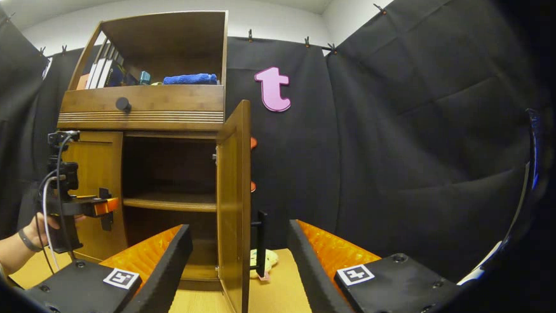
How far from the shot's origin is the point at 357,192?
85.2cm

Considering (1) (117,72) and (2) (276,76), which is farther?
(2) (276,76)

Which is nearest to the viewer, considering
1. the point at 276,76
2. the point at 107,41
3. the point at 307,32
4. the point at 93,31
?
the point at 93,31

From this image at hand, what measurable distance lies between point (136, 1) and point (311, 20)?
1858 mm

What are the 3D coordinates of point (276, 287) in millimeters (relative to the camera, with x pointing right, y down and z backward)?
(22, 483, -536)

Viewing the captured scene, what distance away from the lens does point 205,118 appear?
0.446m

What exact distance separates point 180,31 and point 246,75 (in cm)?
38.0

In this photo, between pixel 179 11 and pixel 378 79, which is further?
pixel 378 79

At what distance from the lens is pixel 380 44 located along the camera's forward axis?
719 mm

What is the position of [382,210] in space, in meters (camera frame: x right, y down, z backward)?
(0.431, 0.251, -0.718)

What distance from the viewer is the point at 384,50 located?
70.8 cm

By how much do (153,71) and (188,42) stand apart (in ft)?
0.679

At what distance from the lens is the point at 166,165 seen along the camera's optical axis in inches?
25.01

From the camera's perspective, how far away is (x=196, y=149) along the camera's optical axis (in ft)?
2.199

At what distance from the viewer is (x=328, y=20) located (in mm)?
1642

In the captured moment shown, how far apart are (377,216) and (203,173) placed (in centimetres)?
71.2

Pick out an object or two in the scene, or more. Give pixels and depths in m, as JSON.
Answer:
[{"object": "blue cloth", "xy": [190, 78], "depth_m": 0.466}]

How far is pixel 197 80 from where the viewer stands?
471 mm
